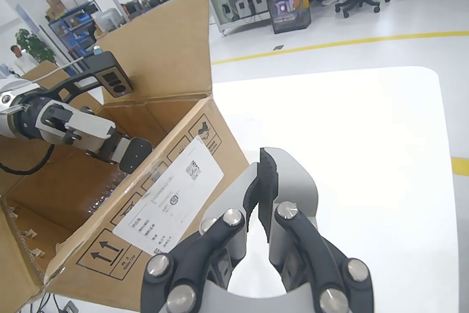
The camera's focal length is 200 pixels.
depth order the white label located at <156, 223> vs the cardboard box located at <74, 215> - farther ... the cardboard box
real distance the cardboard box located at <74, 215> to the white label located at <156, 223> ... 0.260 m
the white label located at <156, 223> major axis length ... 0.119 m
